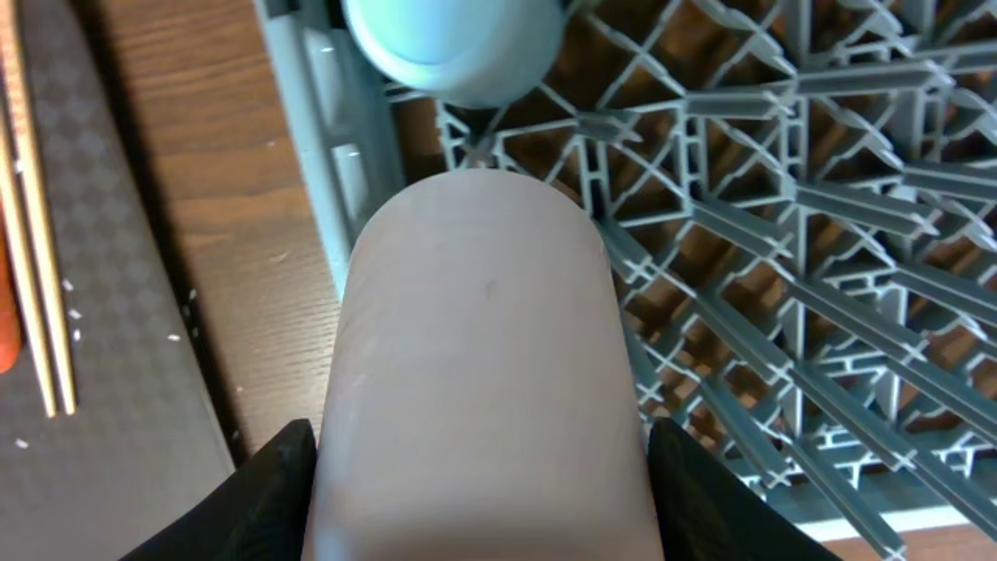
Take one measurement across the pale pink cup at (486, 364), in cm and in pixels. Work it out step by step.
True size: about 5.4 cm
Endpoints: (332, 364), (628, 364)
Size in pixels = 628 - 332 = 296 px
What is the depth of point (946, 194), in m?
0.229
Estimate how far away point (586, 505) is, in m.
0.070
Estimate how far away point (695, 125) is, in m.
0.245
